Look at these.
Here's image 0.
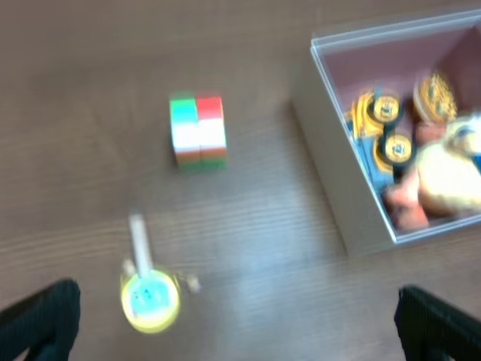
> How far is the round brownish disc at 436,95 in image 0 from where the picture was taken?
approximately 35.6 cm
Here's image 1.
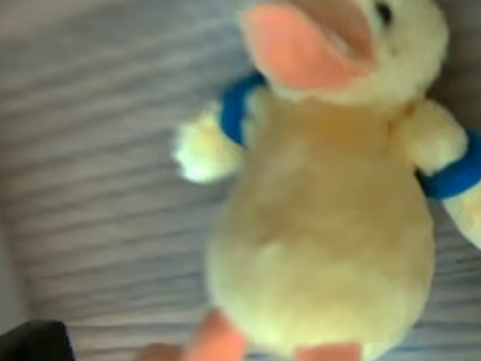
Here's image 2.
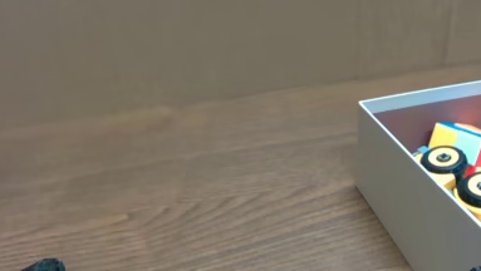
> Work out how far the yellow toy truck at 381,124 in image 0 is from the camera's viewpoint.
approximately 30.8 cm
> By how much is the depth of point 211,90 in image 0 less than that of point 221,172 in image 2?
6.0 cm
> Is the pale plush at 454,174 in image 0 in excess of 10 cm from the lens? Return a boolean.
true
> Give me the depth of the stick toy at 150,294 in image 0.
approximately 29.2 cm
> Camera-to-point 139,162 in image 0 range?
approximately 34.7 cm
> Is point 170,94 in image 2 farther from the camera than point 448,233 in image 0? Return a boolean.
true
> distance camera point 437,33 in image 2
approximately 59.6 cm
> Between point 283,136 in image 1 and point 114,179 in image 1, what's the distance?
approximately 9.0 cm
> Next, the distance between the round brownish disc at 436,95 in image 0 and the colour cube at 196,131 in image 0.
approximately 26.6 cm
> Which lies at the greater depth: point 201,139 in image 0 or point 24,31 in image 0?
point 24,31 in image 0
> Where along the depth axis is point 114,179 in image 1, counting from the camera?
approximately 24.6 cm
